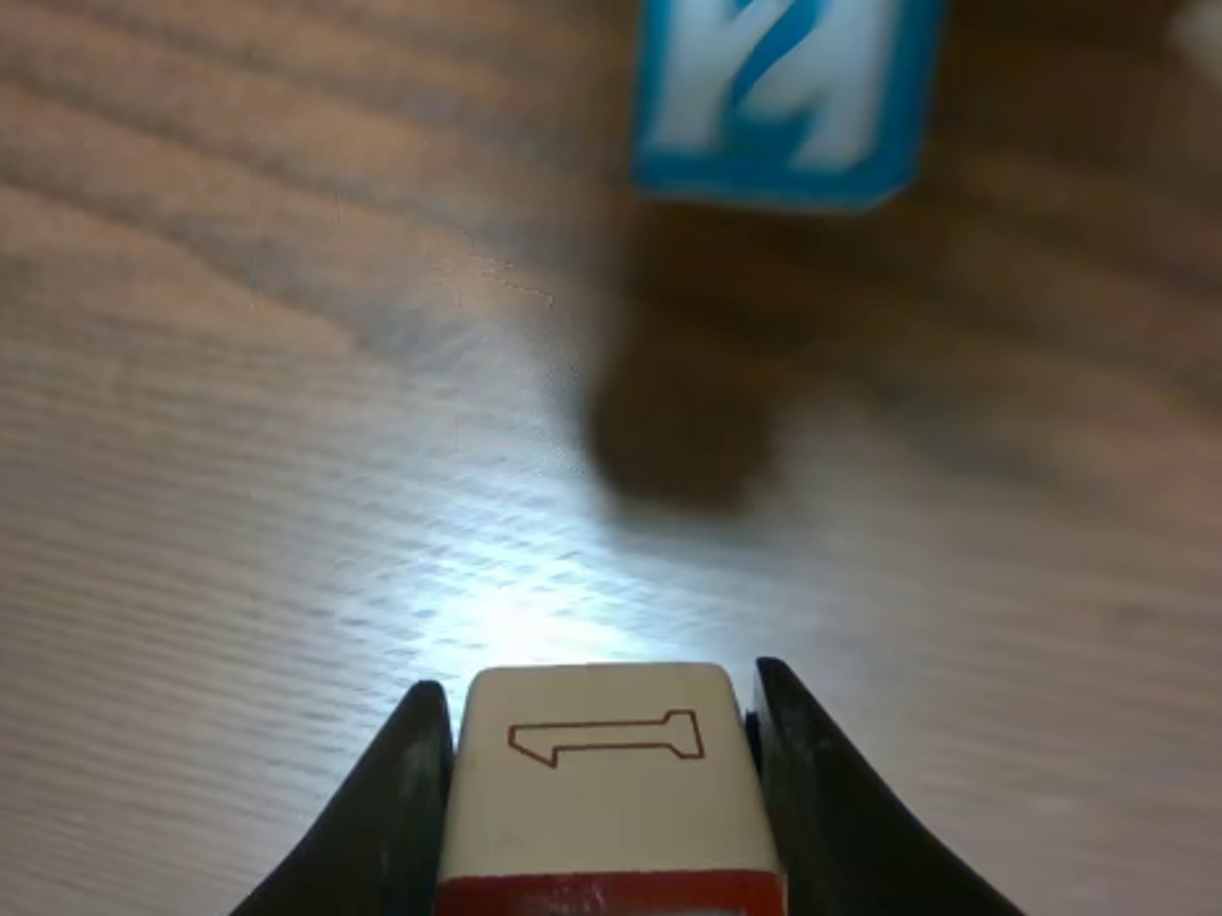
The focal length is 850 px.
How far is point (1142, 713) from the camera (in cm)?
13.5
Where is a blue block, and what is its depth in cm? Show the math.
Pixel: (786, 74)
Endpoints: (642, 75), (927, 96)
Size in pixels = √((927 − 642)² + (96 − 75)²) = 286 px
Actual size ≈ 3.0 cm
Depth = focal length × actual size ÷ size in pixels = 850 × 3.0 ÷ 286 = 8.9 cm
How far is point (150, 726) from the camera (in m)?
0.159
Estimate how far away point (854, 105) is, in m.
0.091
